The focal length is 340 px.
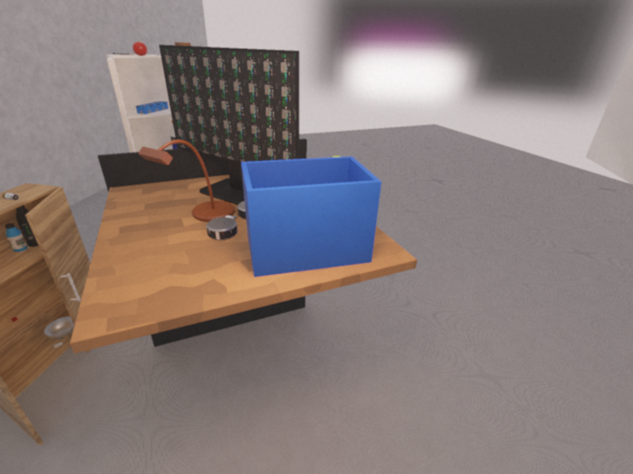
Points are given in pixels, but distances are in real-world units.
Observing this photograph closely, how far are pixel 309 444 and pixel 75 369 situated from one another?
112.9 cm

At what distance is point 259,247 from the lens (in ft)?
2.565

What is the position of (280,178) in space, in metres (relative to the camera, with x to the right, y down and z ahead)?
(-0.096, -0.155, 0.913)

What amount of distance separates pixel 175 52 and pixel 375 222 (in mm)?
899

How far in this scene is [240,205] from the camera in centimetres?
108.5

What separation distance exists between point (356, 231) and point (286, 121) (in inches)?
16.80

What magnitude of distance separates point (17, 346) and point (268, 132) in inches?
62.79

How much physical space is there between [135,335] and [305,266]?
1.268ft

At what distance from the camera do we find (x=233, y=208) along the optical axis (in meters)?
1.104

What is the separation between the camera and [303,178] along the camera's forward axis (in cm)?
92.9

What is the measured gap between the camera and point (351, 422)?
4.555ft

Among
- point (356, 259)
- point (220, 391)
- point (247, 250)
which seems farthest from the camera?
point (220, 391)

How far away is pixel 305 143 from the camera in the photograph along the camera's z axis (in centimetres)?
150.8

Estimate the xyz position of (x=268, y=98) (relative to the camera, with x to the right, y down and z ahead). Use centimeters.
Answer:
(-14.2, -41.2, 101.9)

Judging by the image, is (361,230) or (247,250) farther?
(247,250)

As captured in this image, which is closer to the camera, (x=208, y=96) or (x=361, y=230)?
(x=361, y=230)

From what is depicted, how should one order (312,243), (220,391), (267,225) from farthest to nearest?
(220,391)
(312,243)
(267,225)

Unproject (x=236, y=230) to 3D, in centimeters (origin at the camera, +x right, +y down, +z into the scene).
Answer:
(-22.9, -1.9, 99.0)

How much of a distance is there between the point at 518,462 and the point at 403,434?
1.363ft

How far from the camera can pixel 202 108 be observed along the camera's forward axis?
3.871 feet

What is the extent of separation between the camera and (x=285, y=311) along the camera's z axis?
193.4cm

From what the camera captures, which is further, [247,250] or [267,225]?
[247,250]

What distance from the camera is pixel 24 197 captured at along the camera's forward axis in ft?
4.661
